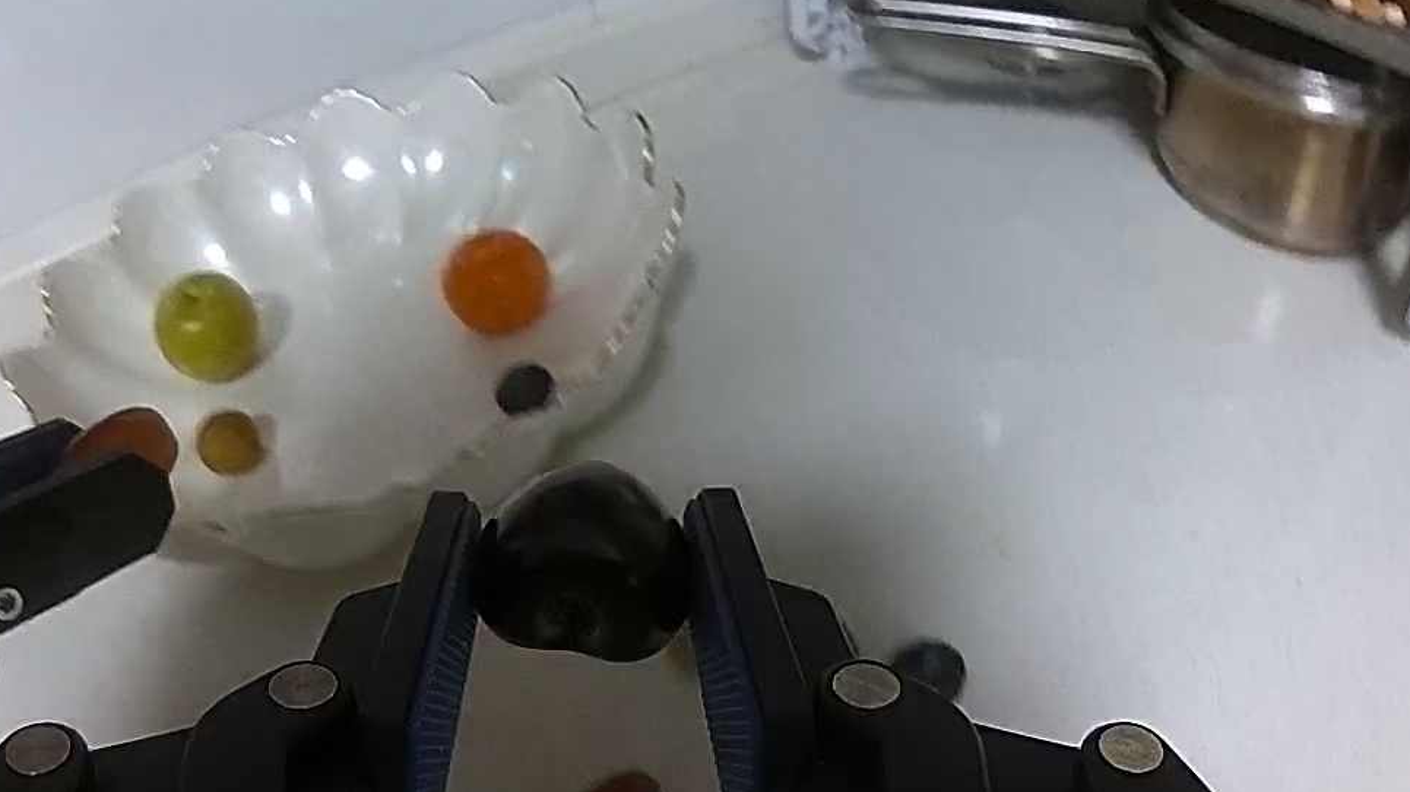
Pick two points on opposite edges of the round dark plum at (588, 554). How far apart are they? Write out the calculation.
Real span ≈ 2.6 cm
Edge pixels: (572, 654), (603, 463)
Span in the image = √((603 − 572)² + (654 − 463)²) = 193 px
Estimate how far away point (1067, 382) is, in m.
0.31
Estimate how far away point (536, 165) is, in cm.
41.6
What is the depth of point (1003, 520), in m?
0.26
